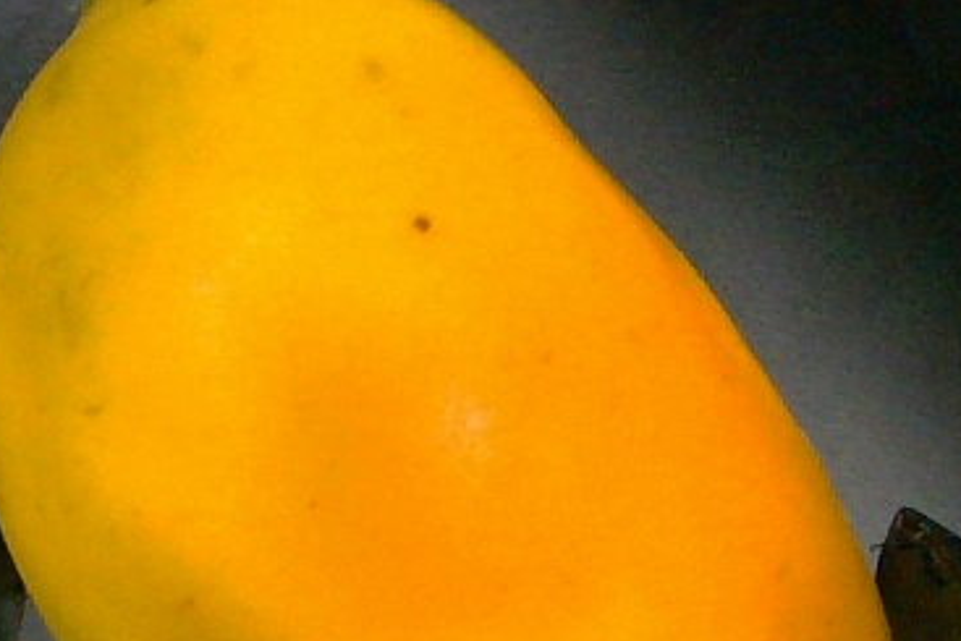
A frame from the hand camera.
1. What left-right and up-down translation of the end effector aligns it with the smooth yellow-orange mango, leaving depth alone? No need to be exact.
left: 3 millimetres, up: 24 millimetres
